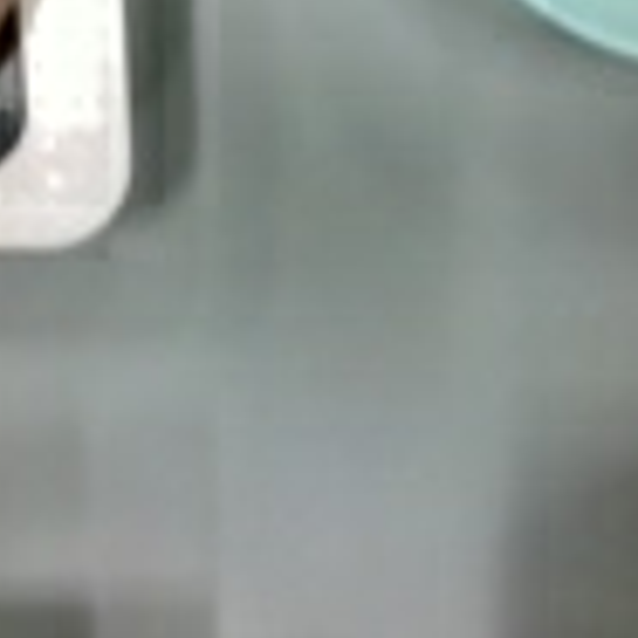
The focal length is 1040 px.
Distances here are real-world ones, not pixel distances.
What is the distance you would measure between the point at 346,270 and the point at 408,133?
0.04 meters

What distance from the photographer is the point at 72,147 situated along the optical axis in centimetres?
21.2

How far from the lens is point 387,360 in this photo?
9.99 inches

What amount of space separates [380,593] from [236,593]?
37 millimetres

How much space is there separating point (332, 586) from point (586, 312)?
9.6 cm

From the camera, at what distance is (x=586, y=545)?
0.860ft

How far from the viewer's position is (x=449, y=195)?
0.799 feet

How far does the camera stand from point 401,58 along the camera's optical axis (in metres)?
0.24

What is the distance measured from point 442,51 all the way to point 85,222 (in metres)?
0.09

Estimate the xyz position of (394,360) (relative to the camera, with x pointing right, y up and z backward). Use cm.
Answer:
(1.9, -1.0, -25.4)

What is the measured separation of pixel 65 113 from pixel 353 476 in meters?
0.11

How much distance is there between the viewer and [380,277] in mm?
249

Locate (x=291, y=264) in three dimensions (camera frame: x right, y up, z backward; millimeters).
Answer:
(-7, 13, -250)

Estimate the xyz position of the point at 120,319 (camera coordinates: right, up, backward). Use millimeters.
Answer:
(-48, 0, -256)

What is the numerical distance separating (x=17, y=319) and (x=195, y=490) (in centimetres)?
6.0

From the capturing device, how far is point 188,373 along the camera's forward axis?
0.26 meters

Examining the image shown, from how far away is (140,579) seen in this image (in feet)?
0.89

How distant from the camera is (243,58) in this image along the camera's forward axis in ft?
0.79
